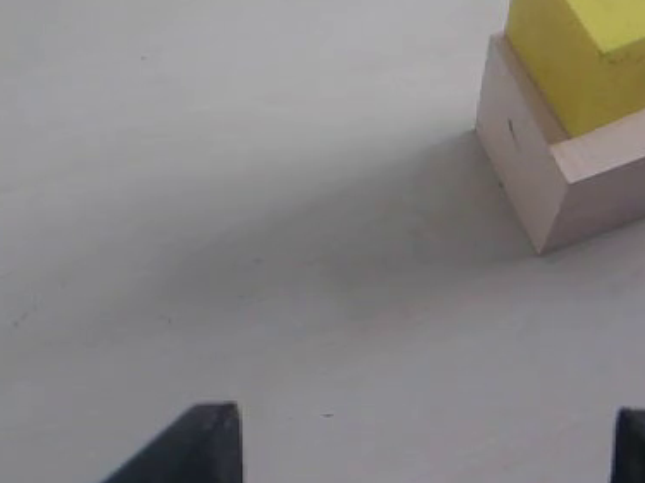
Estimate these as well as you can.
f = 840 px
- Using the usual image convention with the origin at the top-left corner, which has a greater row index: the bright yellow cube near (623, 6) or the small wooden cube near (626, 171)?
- the small wooden cube
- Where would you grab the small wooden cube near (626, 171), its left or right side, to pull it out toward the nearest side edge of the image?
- right
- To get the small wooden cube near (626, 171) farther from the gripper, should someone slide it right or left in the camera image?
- right
